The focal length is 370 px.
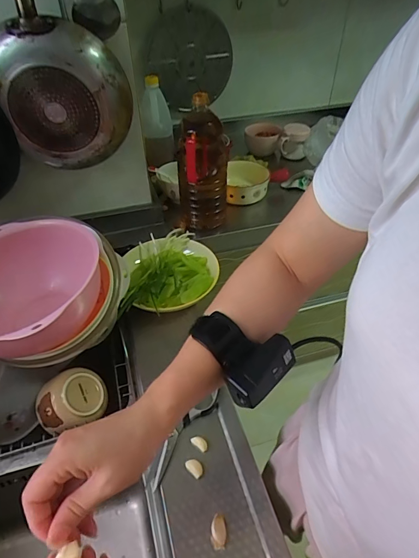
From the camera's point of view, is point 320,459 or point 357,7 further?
point 357,7

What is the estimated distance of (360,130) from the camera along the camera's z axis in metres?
0.262

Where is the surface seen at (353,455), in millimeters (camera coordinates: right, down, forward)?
(114, 140, 292)

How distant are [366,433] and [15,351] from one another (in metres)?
0.436

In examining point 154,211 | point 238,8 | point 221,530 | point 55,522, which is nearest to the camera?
point 55,522

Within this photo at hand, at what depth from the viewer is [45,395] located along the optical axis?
59.2 centimetres

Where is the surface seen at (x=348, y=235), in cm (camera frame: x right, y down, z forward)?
(12.3, -3.8, 32.3)

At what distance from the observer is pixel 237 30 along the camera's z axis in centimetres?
100.9

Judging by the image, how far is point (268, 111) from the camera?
3.957 feet

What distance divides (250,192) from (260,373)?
66.4 cm

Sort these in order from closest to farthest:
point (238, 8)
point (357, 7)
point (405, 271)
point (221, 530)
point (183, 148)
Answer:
point (405, 271) → point (221, 530) → point (183, 148) → point (238, 8) → point (357, 7)

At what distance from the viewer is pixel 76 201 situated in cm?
79.3

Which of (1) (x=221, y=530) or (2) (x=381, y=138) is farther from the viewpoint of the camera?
(1) (x=221, y=530)

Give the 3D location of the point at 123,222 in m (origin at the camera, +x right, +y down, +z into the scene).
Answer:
(-0.199, -0.131, 0.852)

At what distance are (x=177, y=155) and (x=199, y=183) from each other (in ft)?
1.191

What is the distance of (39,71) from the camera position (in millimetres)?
561

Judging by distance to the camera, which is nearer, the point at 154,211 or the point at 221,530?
the point at 221,530

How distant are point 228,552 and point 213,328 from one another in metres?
0.283

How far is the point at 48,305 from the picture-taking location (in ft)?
2.109

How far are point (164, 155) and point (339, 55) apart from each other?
676 millimetres

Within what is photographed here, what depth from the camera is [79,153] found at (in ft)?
2.223

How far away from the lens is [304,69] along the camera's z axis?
1.189 m

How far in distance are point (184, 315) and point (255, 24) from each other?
86.6cm
